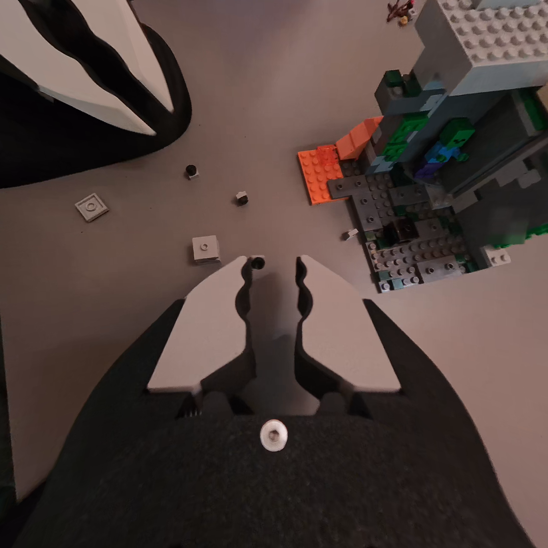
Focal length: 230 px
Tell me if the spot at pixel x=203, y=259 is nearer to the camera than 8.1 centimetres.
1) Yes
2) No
2
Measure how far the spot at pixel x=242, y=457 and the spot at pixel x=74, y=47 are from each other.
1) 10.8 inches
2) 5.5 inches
1
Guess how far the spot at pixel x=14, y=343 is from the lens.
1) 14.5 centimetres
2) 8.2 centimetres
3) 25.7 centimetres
1
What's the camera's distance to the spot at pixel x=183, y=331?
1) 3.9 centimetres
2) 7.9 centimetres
2
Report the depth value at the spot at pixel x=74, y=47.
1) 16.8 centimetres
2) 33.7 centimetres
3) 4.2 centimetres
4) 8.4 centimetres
1
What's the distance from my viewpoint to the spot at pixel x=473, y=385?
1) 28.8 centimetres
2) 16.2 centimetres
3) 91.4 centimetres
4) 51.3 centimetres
2
